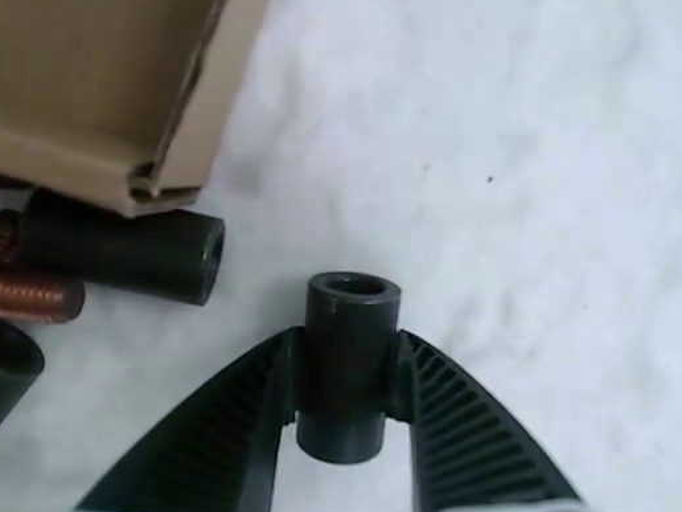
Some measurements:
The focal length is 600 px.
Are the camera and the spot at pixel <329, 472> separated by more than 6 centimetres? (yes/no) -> Yes
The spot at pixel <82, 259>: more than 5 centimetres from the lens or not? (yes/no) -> Yes
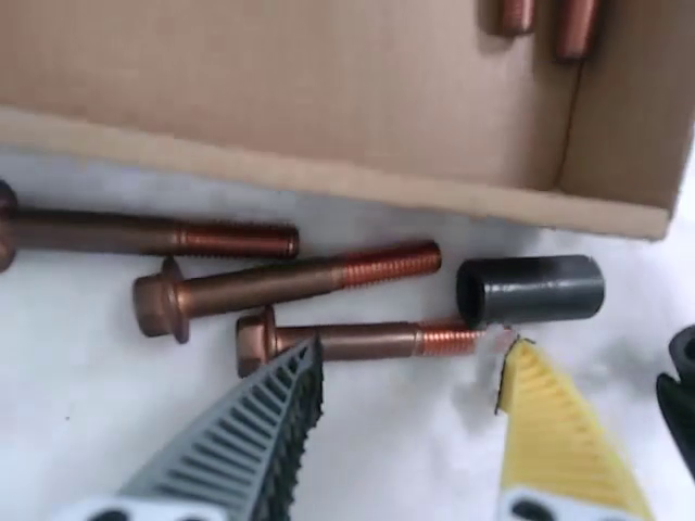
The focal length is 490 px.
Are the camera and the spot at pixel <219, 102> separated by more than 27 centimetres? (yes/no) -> No
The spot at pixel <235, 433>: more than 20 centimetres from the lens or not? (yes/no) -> No
